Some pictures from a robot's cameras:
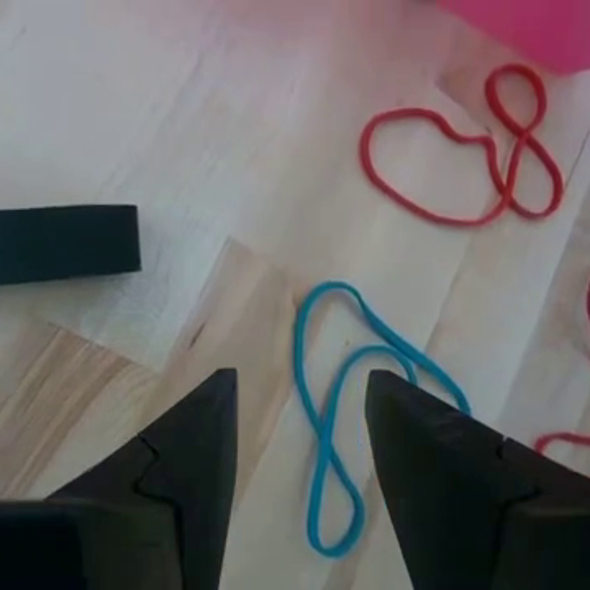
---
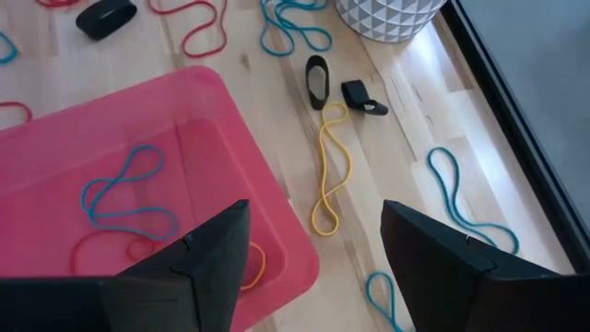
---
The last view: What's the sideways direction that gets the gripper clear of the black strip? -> Left
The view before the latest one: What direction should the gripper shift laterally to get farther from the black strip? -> Right
